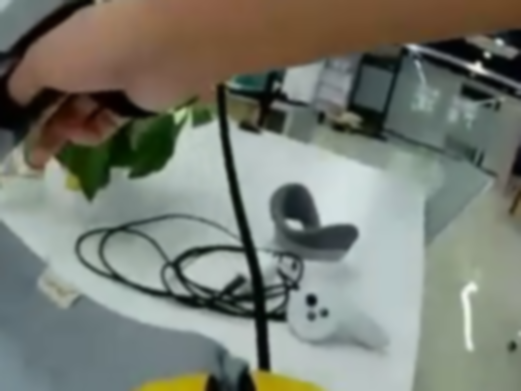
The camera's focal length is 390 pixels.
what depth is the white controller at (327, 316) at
0.44m

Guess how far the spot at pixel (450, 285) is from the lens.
2.65m

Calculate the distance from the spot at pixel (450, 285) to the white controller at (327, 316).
2.64m

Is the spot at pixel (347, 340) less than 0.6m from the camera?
Yes

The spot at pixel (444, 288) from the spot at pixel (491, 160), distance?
4.17m

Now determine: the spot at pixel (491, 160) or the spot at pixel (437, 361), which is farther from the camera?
The spot at pixel (491, 160)

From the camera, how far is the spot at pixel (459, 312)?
2.28m

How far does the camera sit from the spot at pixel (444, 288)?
2.58m

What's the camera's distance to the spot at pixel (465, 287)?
2.67m

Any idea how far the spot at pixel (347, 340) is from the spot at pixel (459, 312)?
2.28m

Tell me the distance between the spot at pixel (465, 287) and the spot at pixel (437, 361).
1.11m

